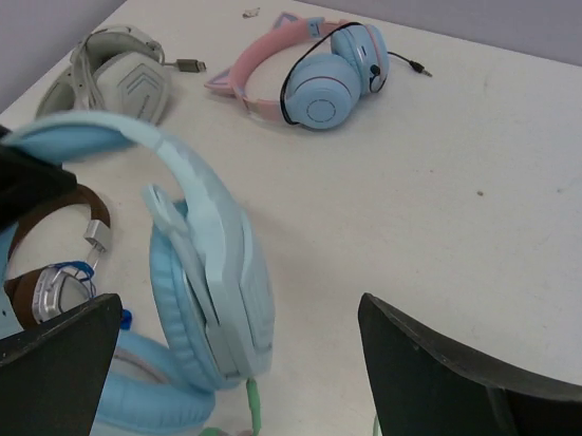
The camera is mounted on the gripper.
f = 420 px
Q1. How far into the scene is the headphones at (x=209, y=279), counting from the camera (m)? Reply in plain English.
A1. The image puts the headphones at (x=209, y=279) at a depth of 0.214 m.

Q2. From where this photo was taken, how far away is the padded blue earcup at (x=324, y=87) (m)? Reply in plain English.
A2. The estimated depth of the padded blue earcup at (x=324, y=87) from the camera is 0.454 m.

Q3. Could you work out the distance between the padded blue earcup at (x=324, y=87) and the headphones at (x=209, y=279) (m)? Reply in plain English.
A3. The distance from the padded blue earcup at (x=324, y=87) to the headphones at (x=209, y=279) is 0.328 m.

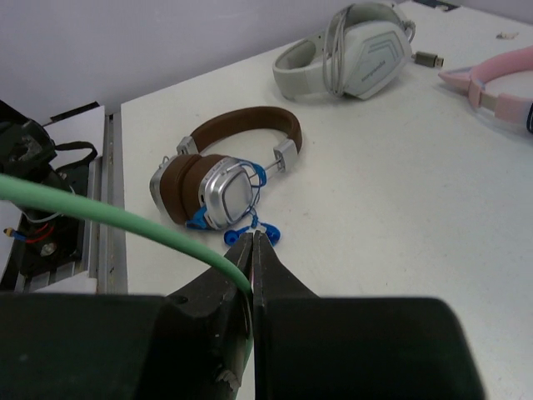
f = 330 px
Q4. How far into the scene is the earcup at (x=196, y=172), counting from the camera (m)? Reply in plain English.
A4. The image puts the earcup at (x=196, y=172) at a depth of 0.329 m.

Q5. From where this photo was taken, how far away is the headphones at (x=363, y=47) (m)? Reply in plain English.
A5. The estimated depth of the headphones at (x=363, y=47) from the camera is 0.428 m.

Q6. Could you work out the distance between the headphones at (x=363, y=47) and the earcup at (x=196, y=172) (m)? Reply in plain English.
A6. The distance from the headphones at (x=363, y=47) to the earcup at (x=196, y=172) is 0.283 m.

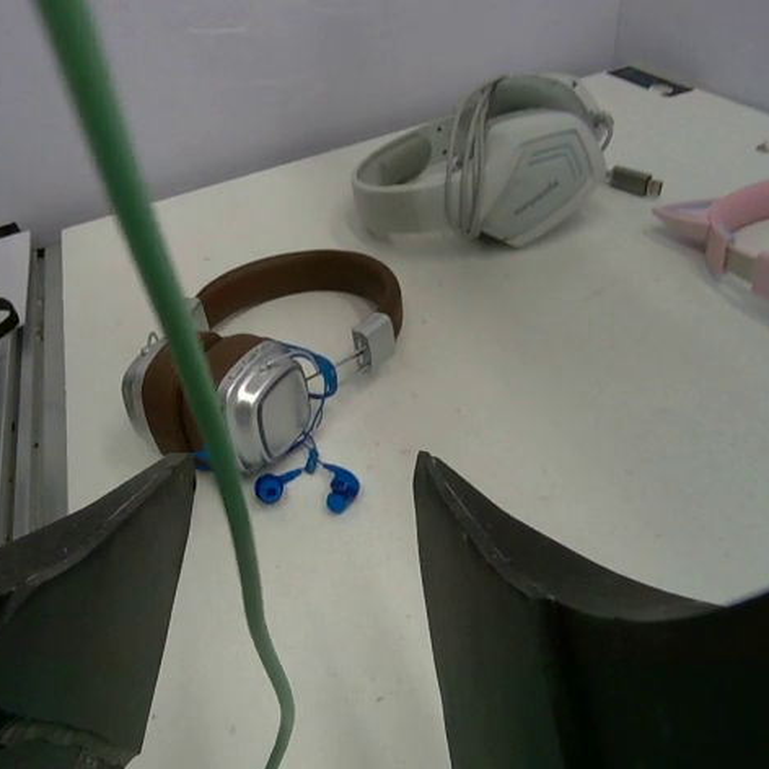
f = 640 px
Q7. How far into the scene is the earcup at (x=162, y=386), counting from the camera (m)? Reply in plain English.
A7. The image puts the earcup at (x=162, y=386) at a depth of 0.353 m.

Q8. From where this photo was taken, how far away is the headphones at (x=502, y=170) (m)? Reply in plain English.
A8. The estimated depth of the headphones at (x=502, y=170) from the camera is 0.469 m.

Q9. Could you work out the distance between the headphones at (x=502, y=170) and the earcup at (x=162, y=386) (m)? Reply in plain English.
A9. The distance from the headphones at (x=502, y=170) to the earcup at (x=162, y=386) is 0.297 m.

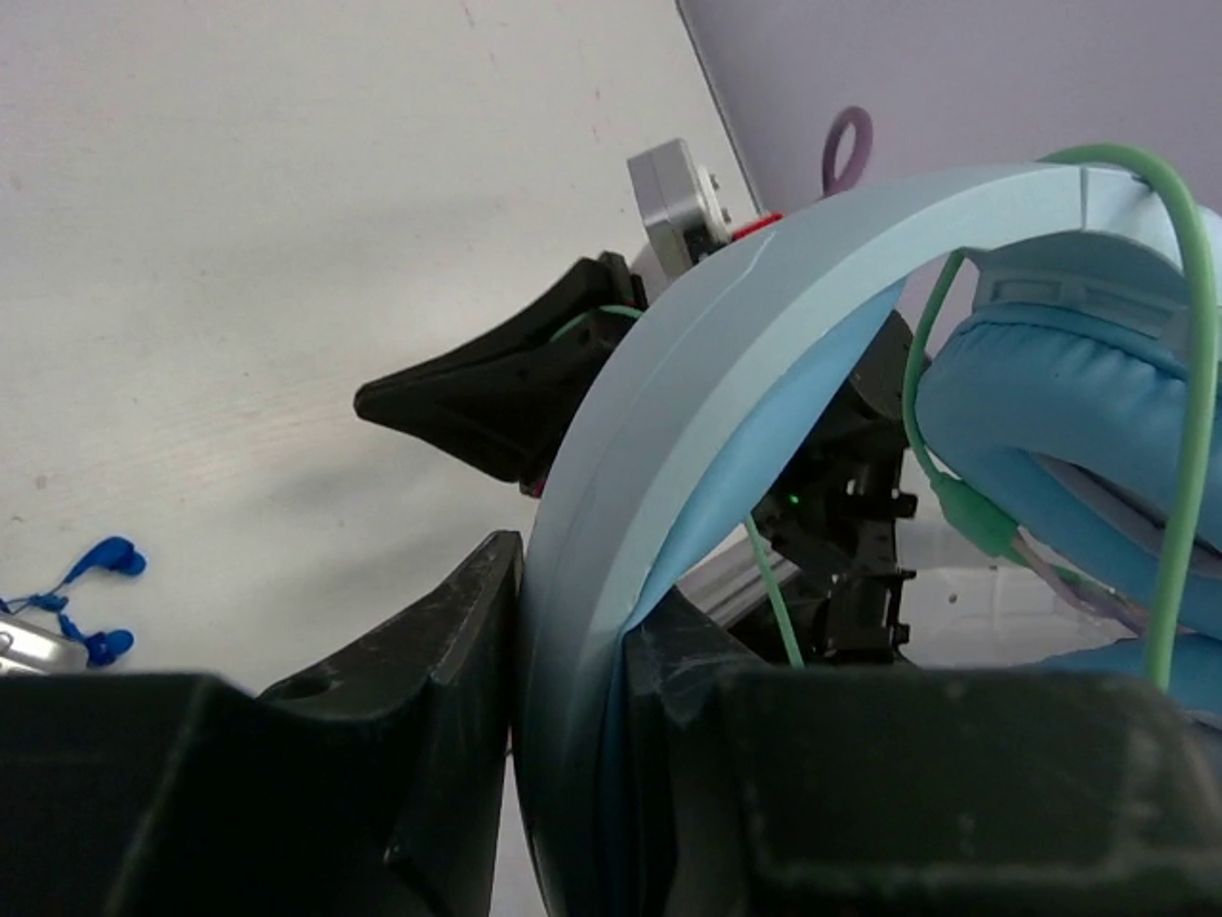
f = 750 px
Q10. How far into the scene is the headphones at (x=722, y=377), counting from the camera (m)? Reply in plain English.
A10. The image puts the headphones at (x=722, y=377) at a depth of 0.094 m.

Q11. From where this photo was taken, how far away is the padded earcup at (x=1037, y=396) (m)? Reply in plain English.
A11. The estimated depth of the padded earcup at (x=1037, y=396) from the camera is 0.148 m.

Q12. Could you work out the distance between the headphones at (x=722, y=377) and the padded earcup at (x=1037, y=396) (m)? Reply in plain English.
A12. The distance from the headphones at (x=722, y=377) to the padded earcup at (x=1037, y=396) is 0.090 m.

